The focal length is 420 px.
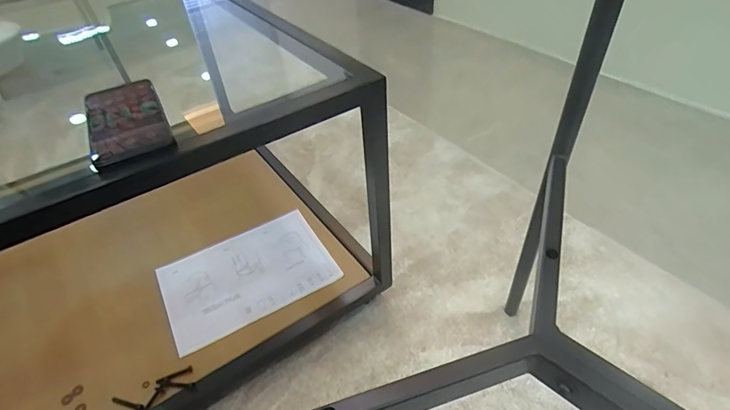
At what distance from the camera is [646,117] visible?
1.263 meters

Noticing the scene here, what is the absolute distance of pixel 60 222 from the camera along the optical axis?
0.364 m

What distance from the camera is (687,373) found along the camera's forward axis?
0.650 m

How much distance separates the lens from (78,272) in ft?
2.419

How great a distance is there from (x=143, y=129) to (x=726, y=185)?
1259 mm

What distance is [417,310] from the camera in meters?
0.777

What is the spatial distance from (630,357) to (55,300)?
97.5 cm

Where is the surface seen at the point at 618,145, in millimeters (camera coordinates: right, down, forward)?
(664, -156, 1102)

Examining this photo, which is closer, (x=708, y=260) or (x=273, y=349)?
(x=273, y=349)

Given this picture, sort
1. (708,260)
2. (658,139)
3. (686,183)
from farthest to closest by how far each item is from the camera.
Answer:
(658,139)
(686,183)
(708,260)

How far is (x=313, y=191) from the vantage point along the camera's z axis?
1.040m

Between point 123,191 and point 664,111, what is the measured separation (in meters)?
1.503

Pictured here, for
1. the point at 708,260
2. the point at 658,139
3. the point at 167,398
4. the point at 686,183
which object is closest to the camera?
the point at 167,398

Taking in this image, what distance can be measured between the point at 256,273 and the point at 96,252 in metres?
0.280

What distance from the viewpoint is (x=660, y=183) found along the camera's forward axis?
0.980 meters

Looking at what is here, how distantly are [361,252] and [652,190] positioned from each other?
695 mm

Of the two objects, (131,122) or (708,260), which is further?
(708,260)

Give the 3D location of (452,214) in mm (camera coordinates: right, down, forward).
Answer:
(196, 21, 946)

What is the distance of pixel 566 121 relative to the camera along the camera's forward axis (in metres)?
0.446

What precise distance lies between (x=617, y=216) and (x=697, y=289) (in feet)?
0.632

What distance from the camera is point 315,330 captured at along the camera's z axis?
0.694m

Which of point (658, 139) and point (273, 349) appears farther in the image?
point (658, 139)

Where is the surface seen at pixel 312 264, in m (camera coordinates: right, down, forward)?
(-0.095, 0.109, 0.769)
